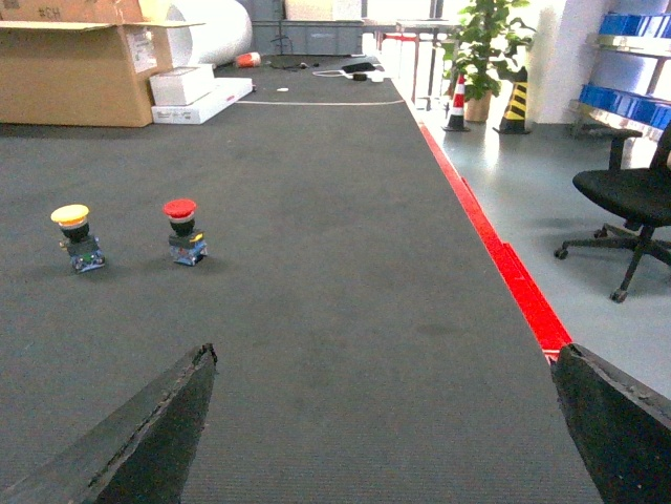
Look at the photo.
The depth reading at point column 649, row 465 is 7.2 centimeters.
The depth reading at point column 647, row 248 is 197.1 centimeters.
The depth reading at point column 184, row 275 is 52.1 centimeters.
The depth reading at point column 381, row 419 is 34.5 centimeters.
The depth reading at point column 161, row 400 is 7.8 centimeters.
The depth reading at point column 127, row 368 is 38.9 centimeters.
